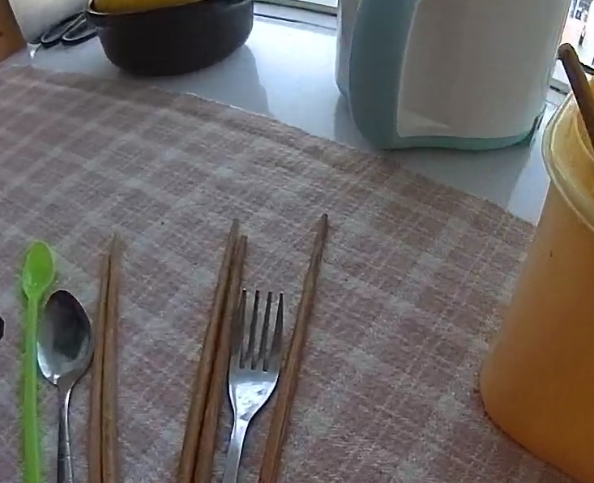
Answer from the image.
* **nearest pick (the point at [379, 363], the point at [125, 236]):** The point at [379, 363].
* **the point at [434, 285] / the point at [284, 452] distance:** 4.8 inches.
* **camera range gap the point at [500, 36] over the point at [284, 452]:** 3.1 inches.
